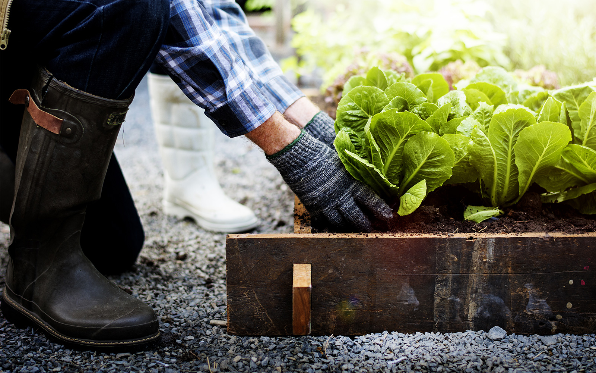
Which of the white rubber boot and the spot at column 589, row 167 is the camera farther from?
A: the white rubber boot B: the spot at column 589, row 167
A
The lettuce leaf at column 500, row 154 closer than 100 centimetres to the lens?
A: No B: Yes
B
What's the spatial distance between the lettuce leaf at column 500, row 154 and the spot at column 102, row 231?
A: 70 centimetres B: 41 centimetres
A
